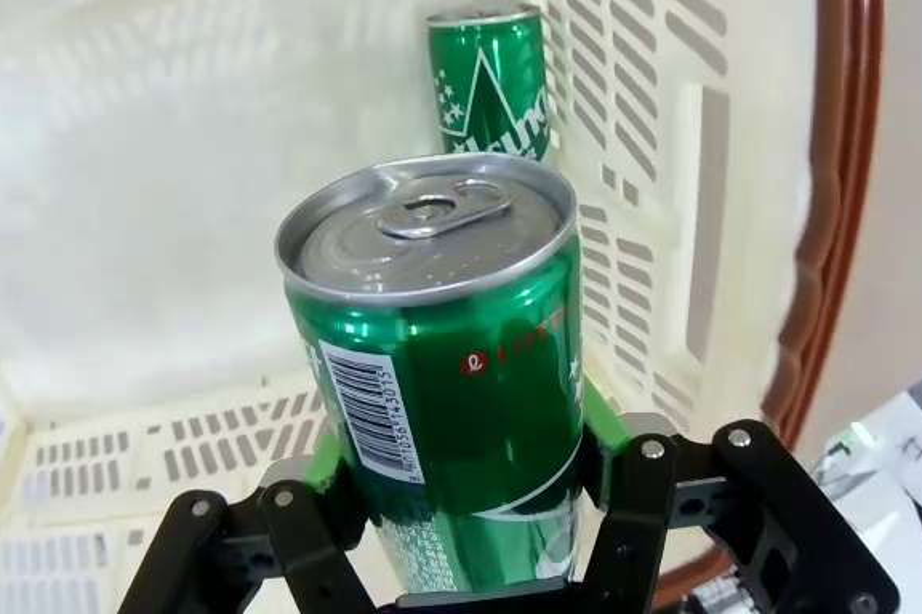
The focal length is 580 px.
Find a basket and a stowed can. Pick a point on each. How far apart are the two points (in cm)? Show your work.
Basket: pixel (140, 101), depth: about 25.0 cm
Stowed can: pixel (431, 269), depth: about 9.5 cm
Offset in the image plane: about 16.7 cm
Depth offset = 25.0 - 9.5 = 15.5 cm
Distance = sqrt(offset in the image plane^2 + depth offset^2) = sqrt(16.7^2 + 15.5^2) = 22.8 cm
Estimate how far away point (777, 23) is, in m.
0.111
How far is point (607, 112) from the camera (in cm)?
22.0
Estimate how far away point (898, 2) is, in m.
0.320
